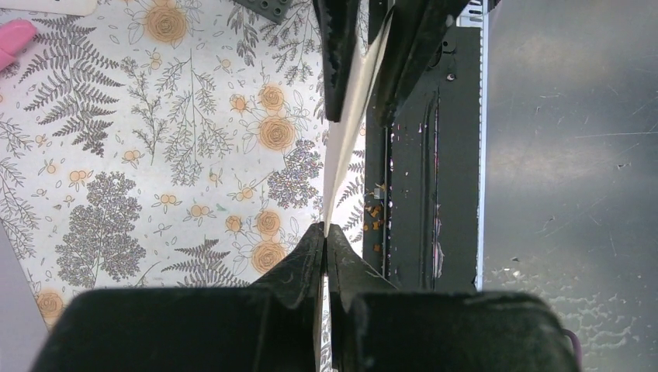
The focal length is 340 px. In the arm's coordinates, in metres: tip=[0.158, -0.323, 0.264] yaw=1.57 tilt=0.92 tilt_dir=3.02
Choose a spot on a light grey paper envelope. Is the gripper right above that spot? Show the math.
Light grey paper envelope: at (23, 331)
Where the gripper would land: (295, 213)
Error right in the picture ~ -0.287 m
Error up in the picture ~ -0.127 m
Picture right, in the arm's axes = (cos(yaw), sin(yaw)) = (cos(1.57), sin(1.57)) = (0.001, 1.000)
Picture up, in the arm's axes = (-sin(yaw), cos(yaw)) = (-1.000, 0.001)
Move = error right * picture right + error up * picture up = -0.287 * (0.001, 1.000) + (-0.127) * (-1.000, 0.001) = (0.127, -0.287) m
Target = tip + move = (0.158, -0.323) + (0.127, -0.287) = (0.285, -0.610) m
Length of the move = sqrt(0.127**2 + (-0.287)**2) = 0.314 m
Lined up (within 0.02 m)? 0.314 >= 0.02, so no
